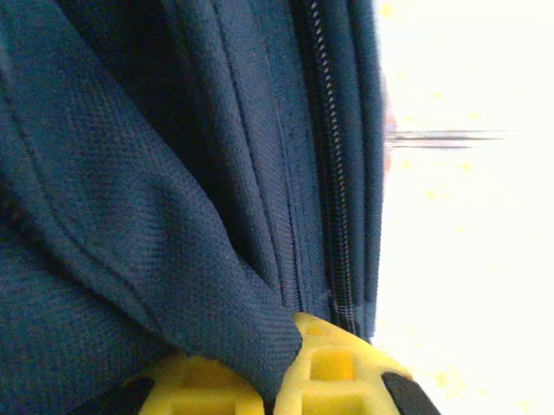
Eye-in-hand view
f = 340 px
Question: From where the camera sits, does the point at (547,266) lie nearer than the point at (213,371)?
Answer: no

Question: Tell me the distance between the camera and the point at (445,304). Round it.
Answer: 0.65 m

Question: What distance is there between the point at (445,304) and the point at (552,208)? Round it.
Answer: 0.26 m

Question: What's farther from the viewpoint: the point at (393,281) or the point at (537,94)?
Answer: the point at (393,281)

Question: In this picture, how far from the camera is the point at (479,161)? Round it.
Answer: 0.71 m

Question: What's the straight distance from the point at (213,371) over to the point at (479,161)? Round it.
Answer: 0.80 m

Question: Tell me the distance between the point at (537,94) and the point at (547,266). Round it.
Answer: 0.30 m

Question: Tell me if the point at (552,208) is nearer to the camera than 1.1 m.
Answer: yes

